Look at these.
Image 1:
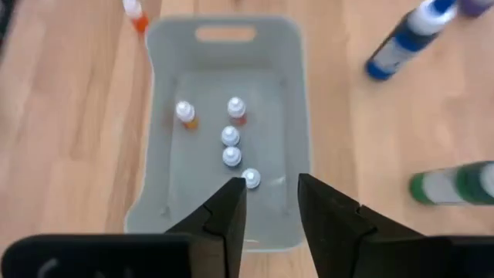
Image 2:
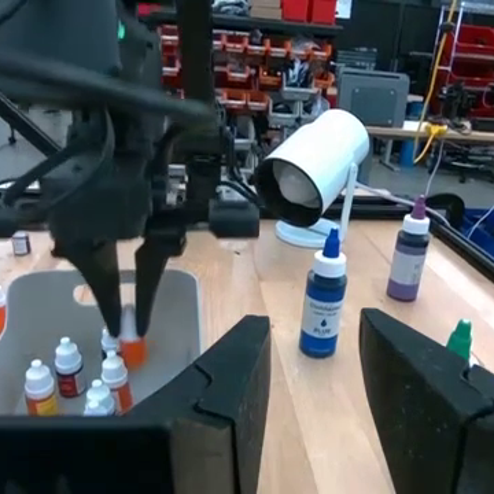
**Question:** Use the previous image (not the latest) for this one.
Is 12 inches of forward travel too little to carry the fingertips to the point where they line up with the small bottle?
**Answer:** No.

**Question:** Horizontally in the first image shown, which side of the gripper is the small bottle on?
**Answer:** left

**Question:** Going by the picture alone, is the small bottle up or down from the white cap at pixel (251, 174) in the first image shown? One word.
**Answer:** up

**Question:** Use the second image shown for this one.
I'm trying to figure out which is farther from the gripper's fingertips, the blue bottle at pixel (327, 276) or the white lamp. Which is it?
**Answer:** white lamp

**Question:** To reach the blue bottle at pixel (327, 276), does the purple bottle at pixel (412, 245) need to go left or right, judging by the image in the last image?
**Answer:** left

